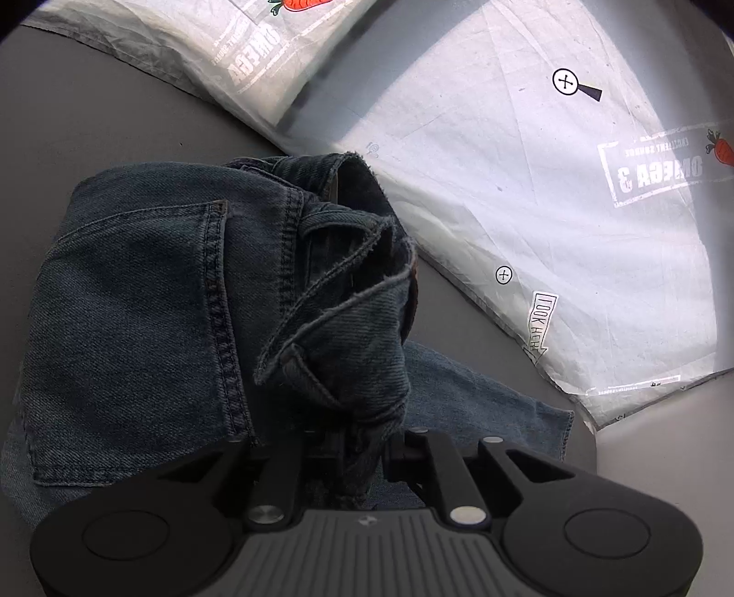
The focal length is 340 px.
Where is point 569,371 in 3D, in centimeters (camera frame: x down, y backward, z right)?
(7.1, -57.4, 39.2)

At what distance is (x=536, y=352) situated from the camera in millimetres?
558

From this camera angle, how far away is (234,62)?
288mm

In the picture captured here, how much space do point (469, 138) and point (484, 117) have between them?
32mm

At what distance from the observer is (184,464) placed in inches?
3.07

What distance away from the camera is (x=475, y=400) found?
383 mm

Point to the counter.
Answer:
(106, 123)

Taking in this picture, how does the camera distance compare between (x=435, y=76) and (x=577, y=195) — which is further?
(x=577, y=195)

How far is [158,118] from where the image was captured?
0.266 metres

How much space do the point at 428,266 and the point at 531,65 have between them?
0.974ft

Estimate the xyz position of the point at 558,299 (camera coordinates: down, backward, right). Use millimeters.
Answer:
(-57, -487, 311)

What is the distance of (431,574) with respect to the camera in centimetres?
4.5

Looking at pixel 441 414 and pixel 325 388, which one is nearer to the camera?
pixel 325 388

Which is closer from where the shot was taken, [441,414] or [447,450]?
[447,450]

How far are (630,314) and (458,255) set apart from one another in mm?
321

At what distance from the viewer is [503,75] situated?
24.1 centimetres

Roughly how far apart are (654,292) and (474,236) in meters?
0.310

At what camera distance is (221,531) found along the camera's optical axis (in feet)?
0.172
